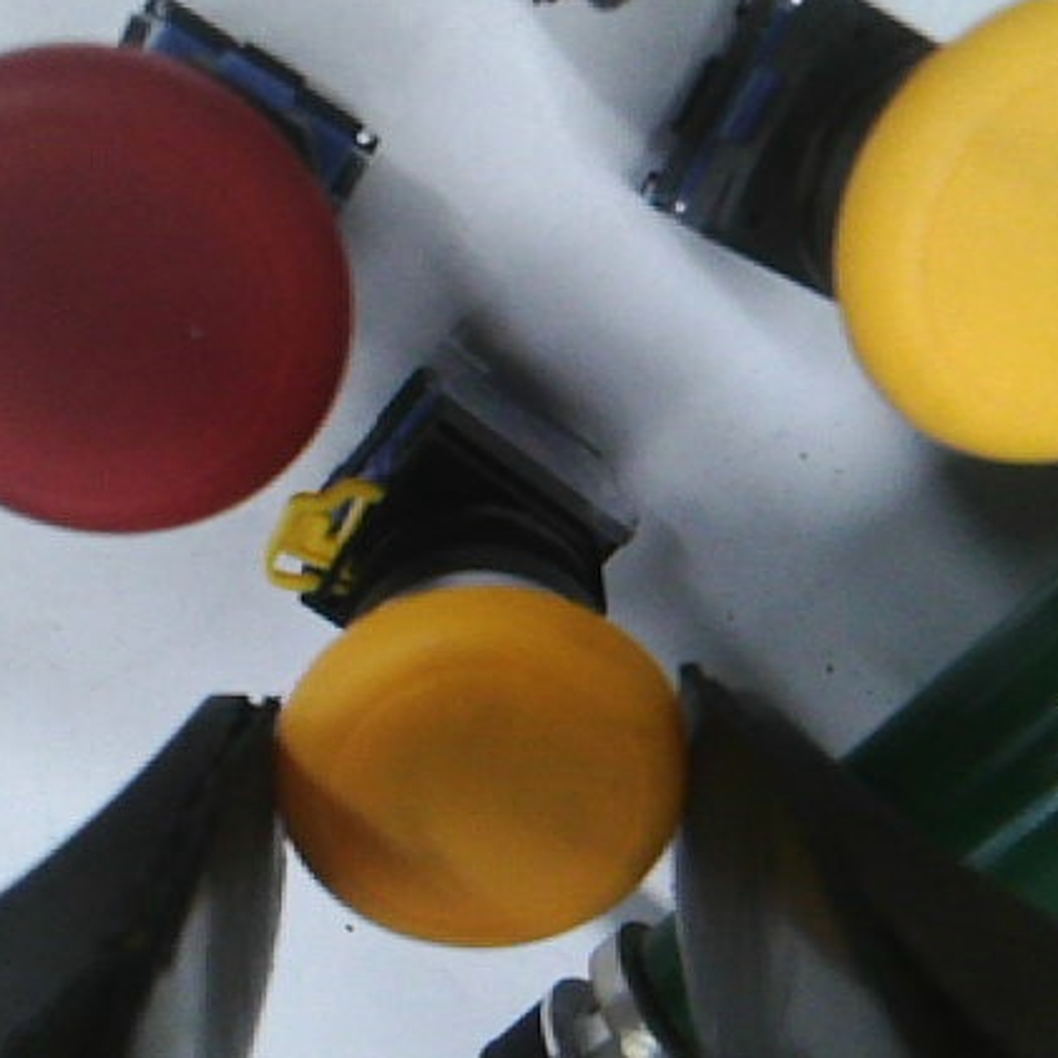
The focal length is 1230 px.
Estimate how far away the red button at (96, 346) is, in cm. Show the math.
True span: about 3.7 cm
Endpoints: (96, 46), (96, 529)
Span in the image = 529 - 46 = 483 px
Distance from the camera = focal length * true span / span in the image = 1230 * 3.7 / 483 = 9.4 cm
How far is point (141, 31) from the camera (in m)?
0.139
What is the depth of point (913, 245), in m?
0.097
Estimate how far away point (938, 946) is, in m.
0.075
